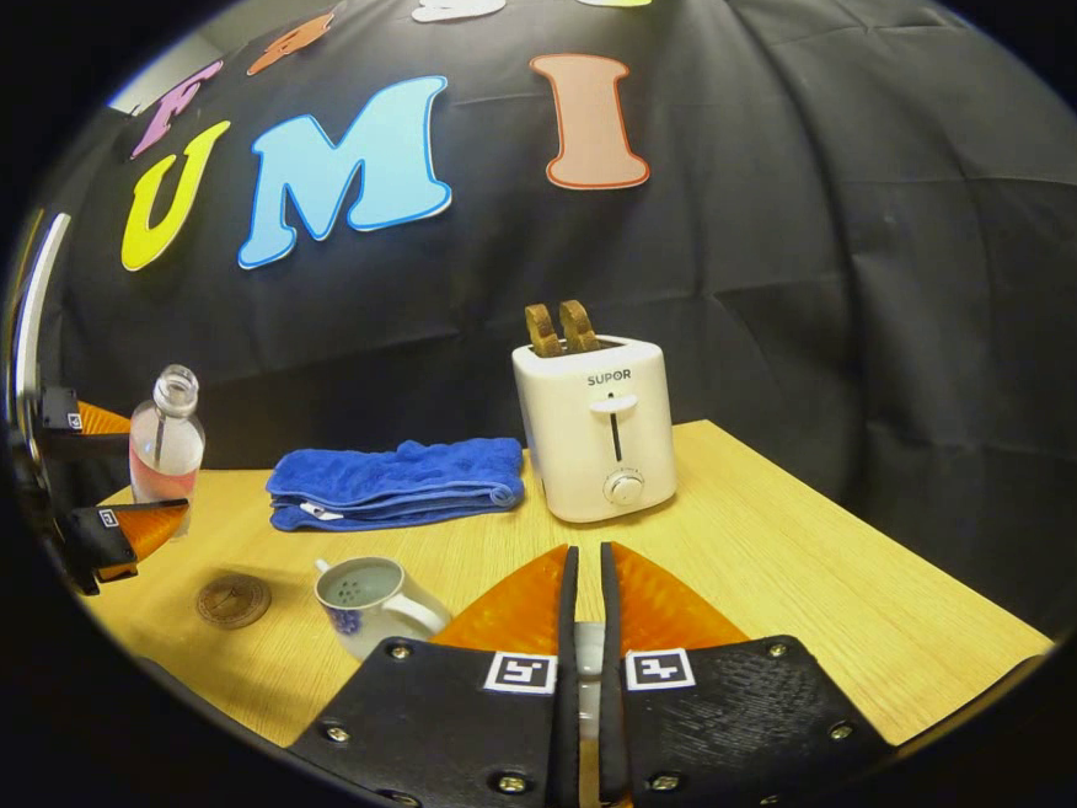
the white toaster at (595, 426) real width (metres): 0.124
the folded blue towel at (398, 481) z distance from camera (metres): 0.380
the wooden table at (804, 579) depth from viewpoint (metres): 0.199
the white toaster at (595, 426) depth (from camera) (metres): 0.308
